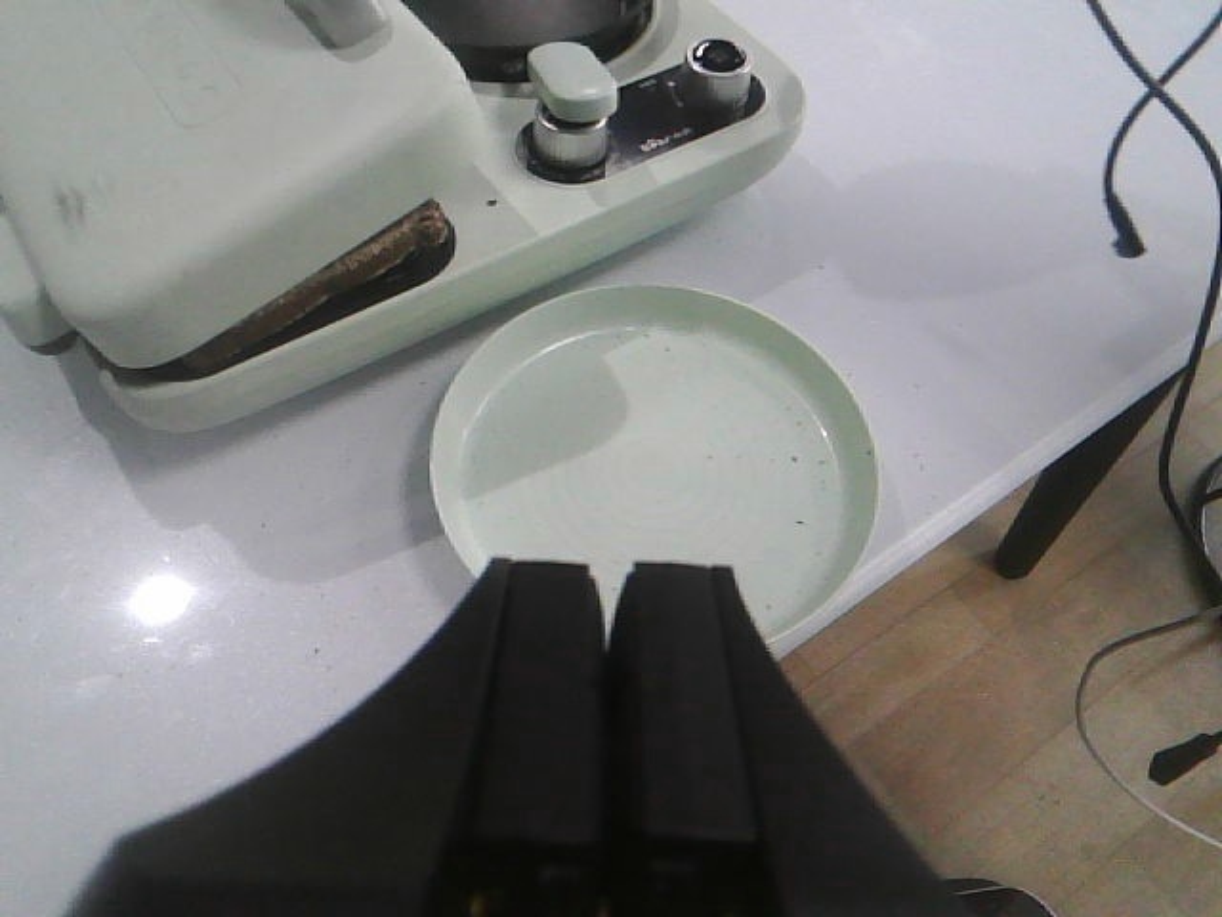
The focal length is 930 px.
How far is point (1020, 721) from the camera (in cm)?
115.5
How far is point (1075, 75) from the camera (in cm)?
58.8
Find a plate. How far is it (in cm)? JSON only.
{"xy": [631, 425], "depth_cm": 41.1}
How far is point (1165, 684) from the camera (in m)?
1.189
